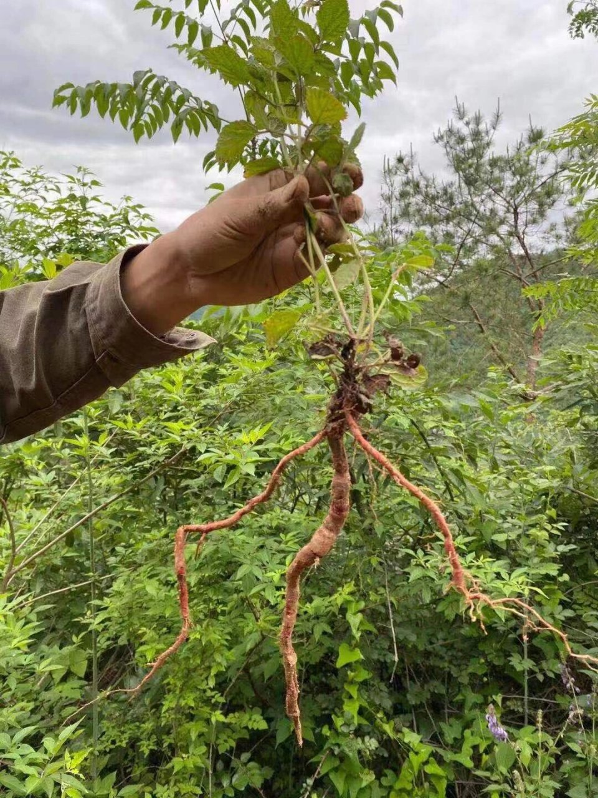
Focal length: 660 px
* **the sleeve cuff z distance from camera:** 495 millimetres
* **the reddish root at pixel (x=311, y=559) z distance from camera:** 458 millimetres
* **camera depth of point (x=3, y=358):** 510 millimetres
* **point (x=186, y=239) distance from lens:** 487 millimetres
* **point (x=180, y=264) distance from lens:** 495 millimetres
